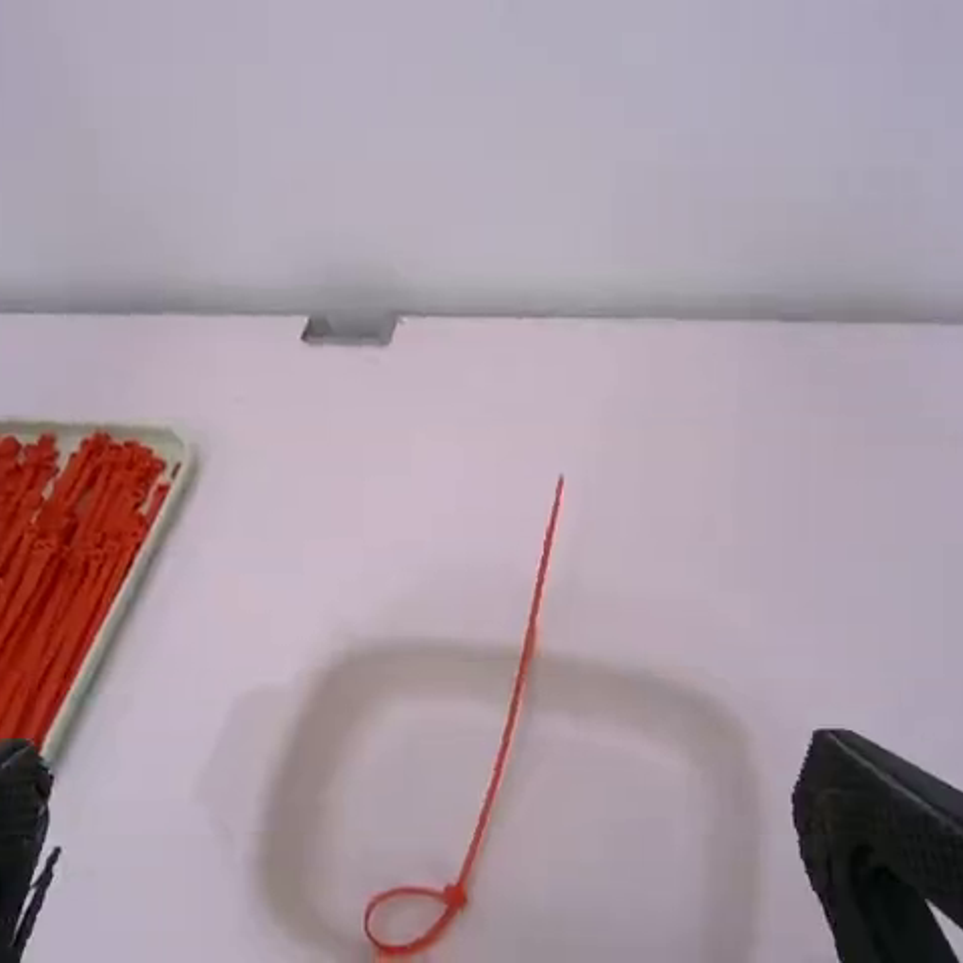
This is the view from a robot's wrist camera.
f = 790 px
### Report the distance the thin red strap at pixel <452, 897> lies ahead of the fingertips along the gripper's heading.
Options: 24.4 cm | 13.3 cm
13.3 cm

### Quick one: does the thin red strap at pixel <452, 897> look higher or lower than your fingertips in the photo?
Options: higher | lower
lower

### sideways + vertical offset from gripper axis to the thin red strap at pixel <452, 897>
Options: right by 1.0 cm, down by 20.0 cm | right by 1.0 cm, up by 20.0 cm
right by 1.0 cm, down by 20.0 cm

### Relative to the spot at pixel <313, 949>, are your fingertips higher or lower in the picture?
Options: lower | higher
higher

